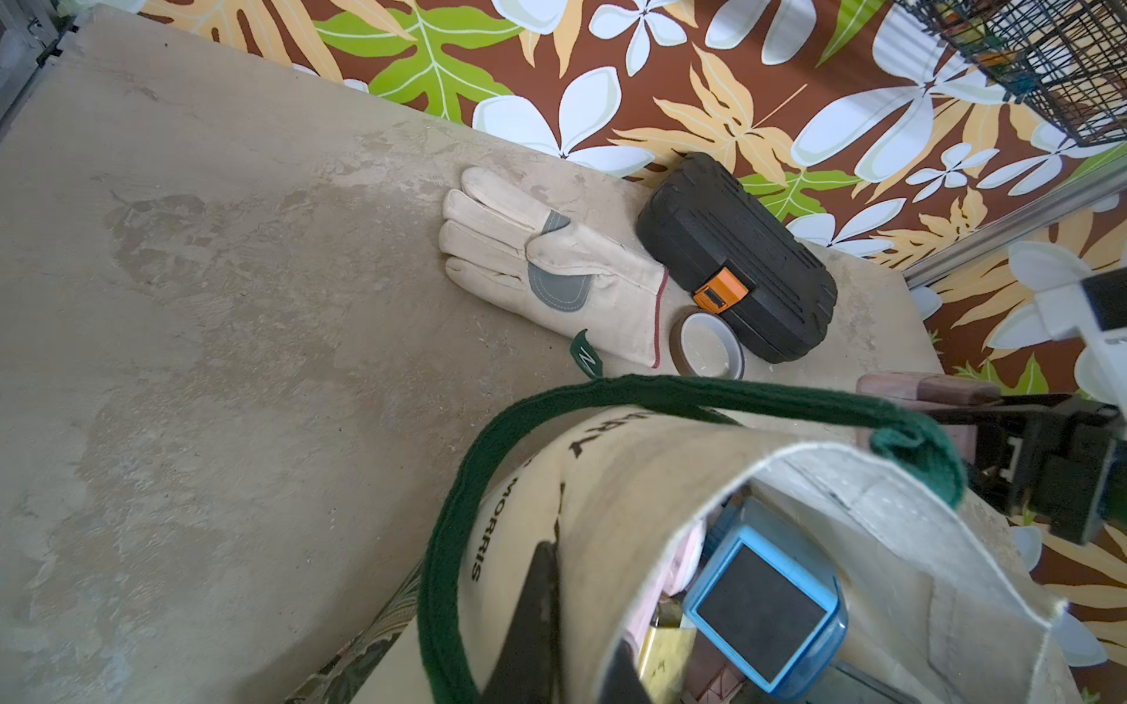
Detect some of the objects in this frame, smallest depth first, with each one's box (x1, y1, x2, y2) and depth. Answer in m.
blue electronic device: [683, 498, 848, 699]; 0.182 m
white work glove: [439, 167, 667, 368]; 0.385 m
black plastic case: [637, 153, 837, 363]; 0.429 m
tape roll: [670, 311, 745, 379]; 0.449 m

